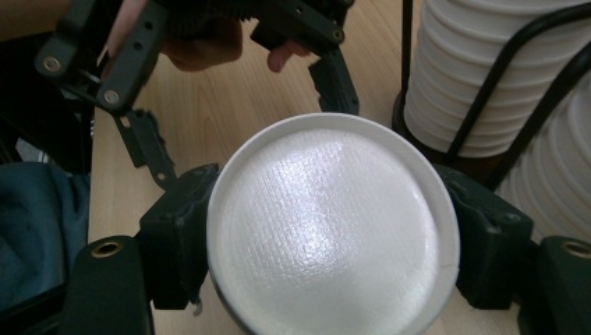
Query: Roughly how far is the spot at pixel (45, 285) from the spot at pixel (418, 203) in the actual scene? Answer in mm. Use a full sentence.
Result: The direct distance between the spot at pixel (45, 285) and the spot at pixel (418, 203) works out to 251 millimetres.
Query: Find a white paper cup and give the pixel. Not visible? Then just say null.
Result: (332, 231)
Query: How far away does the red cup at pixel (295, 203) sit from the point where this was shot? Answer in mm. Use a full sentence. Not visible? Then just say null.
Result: null
